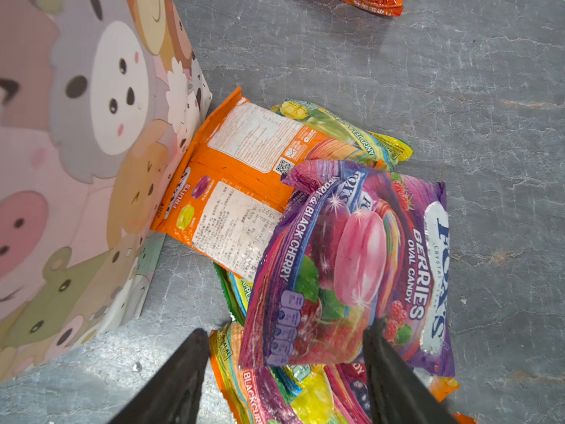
Prompt: A bar sliding in from the left side of the image would reach which one last, the orange packet at (236, 173) or the purple-pink packet at (350, 266)?
Response: The purple-pink packet

Prompt: To avoid crossing, the arm entering from the image's left edge should take which object, the purple-pink packet at (350, 266) or the orange packet at (236, 173)?
Response: The orange packet

